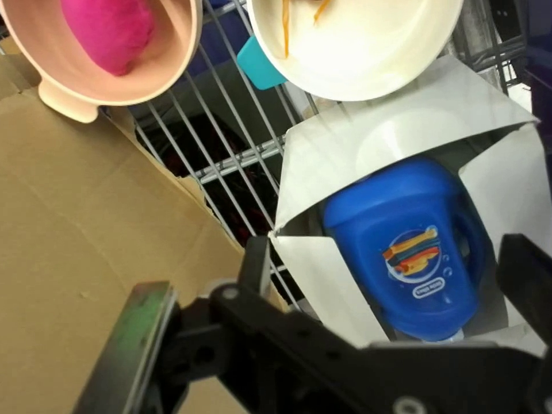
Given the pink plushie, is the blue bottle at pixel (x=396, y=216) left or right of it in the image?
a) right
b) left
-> a)
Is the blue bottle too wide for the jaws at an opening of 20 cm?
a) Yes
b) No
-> b)
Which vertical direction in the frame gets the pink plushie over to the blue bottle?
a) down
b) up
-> a)
